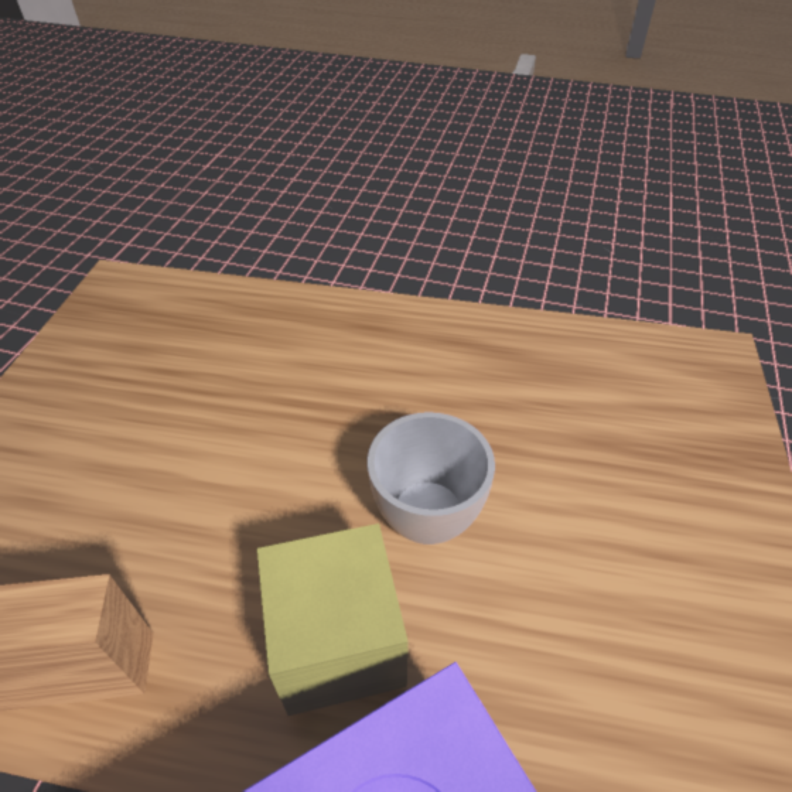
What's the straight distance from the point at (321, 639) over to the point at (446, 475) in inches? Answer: 4.1
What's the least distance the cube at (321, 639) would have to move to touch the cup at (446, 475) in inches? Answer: 0.5
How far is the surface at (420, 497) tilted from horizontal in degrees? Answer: 0
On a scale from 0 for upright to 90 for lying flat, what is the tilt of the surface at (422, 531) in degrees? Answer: 9
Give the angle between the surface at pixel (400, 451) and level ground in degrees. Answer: 79
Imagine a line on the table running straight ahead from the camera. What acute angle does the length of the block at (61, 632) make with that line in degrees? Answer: 84
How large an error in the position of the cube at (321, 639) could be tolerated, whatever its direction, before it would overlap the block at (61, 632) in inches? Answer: 1.9
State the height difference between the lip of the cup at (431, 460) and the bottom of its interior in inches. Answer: 1.4
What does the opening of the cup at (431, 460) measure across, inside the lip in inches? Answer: 1.8
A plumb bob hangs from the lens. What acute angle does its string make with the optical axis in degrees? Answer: 42
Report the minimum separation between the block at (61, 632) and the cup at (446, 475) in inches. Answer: 3.8
